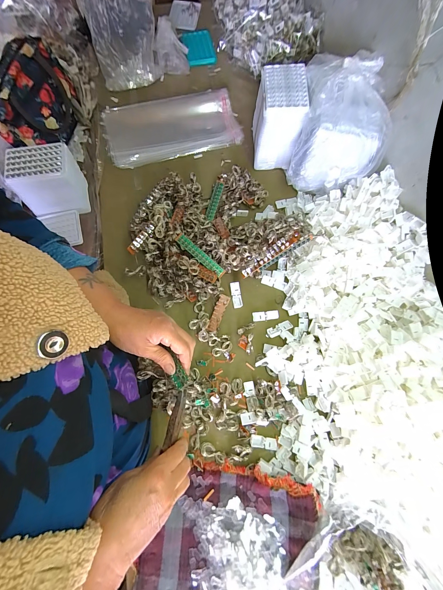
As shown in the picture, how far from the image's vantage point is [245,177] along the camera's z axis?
0.584m

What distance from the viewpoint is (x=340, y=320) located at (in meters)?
0.466

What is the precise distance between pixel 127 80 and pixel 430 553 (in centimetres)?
119.1

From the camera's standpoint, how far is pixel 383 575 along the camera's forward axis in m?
0.365

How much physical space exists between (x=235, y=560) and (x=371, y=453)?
0.932ft

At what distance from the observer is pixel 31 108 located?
0.562m

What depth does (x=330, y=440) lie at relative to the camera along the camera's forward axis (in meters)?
0.451

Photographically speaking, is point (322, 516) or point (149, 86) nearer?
point (322, 516)

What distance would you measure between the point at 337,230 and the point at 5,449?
60.5cm

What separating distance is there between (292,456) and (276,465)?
0.114ft

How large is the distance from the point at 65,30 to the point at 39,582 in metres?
1.136

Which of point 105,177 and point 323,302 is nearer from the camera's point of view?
point 323,302

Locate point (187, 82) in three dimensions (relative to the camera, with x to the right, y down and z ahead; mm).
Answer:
(-98, -615, 699)

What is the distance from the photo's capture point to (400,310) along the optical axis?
487mm

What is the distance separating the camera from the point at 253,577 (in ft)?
1.220

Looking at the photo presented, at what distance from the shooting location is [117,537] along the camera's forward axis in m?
0.225

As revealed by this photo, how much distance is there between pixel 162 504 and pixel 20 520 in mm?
139

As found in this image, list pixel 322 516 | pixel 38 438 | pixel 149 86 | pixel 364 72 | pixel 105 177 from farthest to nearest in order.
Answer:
pixel 149 86
pixel 105 177
pixel 364 72
pixel 322 516
pixel 38 438

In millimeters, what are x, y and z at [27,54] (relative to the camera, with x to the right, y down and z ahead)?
(-421, -523, 526)

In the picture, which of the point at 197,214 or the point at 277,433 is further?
the point at 197,214

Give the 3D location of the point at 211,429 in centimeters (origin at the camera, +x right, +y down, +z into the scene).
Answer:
(-2.0, 25.7, 45.3)

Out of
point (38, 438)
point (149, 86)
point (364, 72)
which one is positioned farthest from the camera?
point (149, 86)

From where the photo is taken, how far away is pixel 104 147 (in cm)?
62.8
